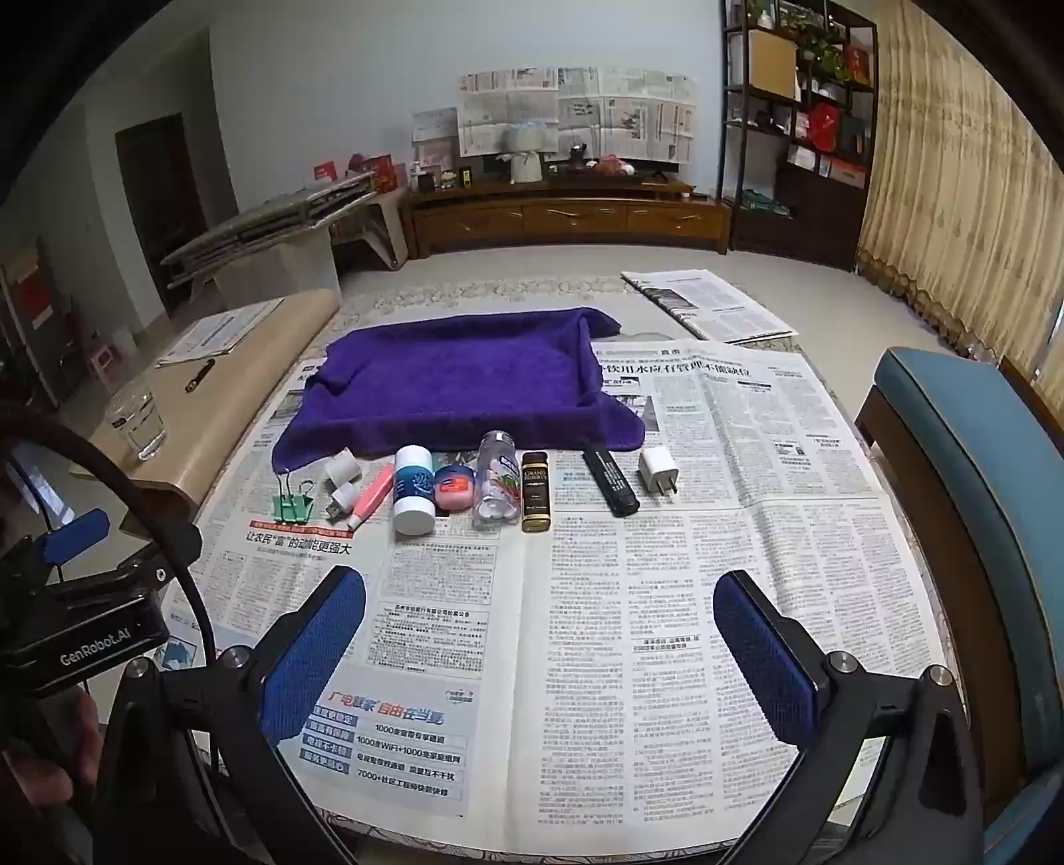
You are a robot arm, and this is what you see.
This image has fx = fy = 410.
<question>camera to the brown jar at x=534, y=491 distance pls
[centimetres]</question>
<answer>It's roughly 34.8 cm from the lens.</answer>
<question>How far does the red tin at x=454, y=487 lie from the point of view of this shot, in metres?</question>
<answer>Somewhere near 0.344 m.</answer>
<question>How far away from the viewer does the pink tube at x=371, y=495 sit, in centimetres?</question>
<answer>It's roughly 35.1 cm from the lens.</answer>
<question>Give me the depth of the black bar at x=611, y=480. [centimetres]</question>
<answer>It's roughly 34.9 cm from the lens.</answer>
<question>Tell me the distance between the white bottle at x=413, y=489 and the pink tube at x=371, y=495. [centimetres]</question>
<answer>They're about 5.8 cm apart.</answer>
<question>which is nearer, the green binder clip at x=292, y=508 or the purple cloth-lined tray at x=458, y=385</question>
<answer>Should be the green binder clip.</answer>
